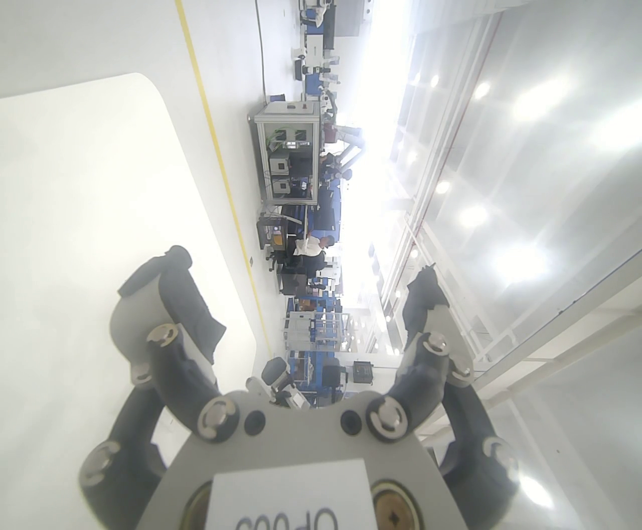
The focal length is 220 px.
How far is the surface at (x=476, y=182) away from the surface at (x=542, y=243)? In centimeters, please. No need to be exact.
About 212 cm.

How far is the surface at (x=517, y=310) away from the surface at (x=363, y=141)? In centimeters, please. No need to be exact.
About 497 cm.

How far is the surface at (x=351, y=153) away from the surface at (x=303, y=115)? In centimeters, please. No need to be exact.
About 122 cm.

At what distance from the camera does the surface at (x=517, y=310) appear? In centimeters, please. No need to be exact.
About 492 cm.

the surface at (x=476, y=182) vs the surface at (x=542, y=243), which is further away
The surface at (x=476, y=182).

